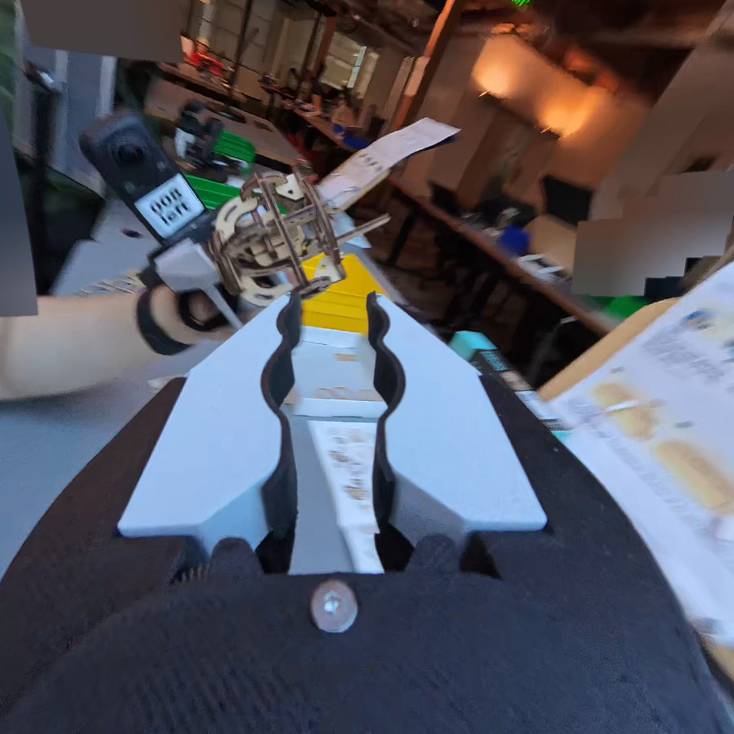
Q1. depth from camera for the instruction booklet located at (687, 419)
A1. The depth of the instruction booklet located at (687, 419) is 443 millimetres.

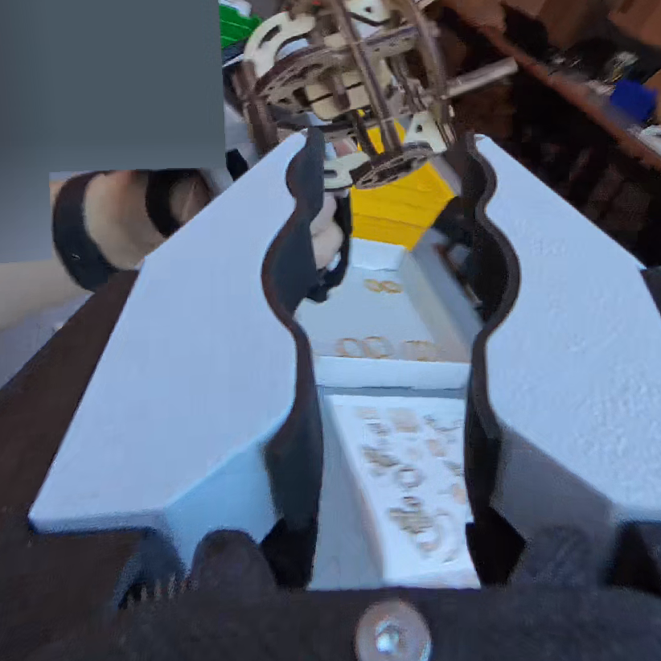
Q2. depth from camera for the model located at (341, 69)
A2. The depth of the model located at (341, 69) is 148 millimetres.

